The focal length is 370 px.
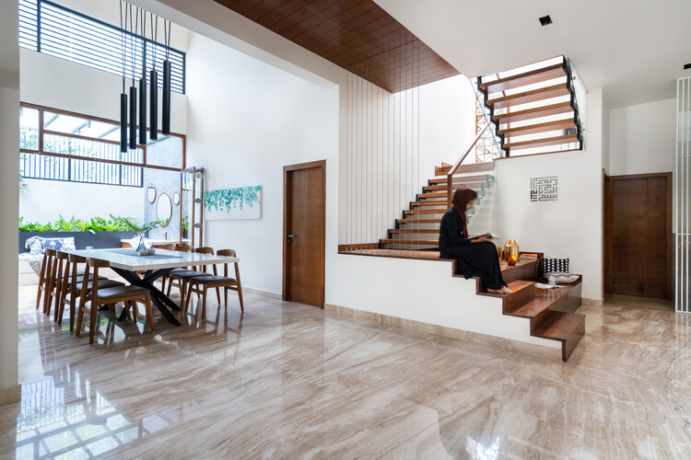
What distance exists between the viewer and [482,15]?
3.65 meters

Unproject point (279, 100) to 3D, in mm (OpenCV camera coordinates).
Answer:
(-1094, -2150, 6098)

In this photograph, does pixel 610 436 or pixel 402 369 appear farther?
pixel 402 369

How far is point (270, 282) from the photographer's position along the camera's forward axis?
623cm

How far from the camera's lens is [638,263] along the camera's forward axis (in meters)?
6.18

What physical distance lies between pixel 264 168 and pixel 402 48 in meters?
2.96

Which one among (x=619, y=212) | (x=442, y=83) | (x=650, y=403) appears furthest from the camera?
(x=442, y=83)

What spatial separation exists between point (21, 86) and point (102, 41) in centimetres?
186

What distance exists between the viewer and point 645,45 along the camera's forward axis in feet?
14.0

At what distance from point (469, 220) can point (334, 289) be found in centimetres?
231

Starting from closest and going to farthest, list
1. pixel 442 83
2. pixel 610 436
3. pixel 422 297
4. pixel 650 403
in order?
1. pixel 610 436
2. pixel 650 403
3. pixel 422 297
4. pixel 442 83

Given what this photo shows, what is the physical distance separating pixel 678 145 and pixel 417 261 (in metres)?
4.22

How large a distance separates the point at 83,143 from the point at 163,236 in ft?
8.16

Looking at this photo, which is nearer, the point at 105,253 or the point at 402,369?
the point at 402,369

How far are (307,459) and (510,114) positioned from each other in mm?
5248

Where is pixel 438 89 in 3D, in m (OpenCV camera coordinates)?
(1.87, -2.84, 7.43)

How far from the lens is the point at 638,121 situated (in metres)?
6.05

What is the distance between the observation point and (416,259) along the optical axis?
434 cm

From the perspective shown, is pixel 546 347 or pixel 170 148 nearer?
pixel 546 347

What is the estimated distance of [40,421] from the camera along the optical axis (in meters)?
2.18

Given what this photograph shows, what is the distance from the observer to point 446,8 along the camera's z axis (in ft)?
11.6

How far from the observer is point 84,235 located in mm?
8312

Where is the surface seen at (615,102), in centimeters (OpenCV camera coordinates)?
(444, -209, 602)
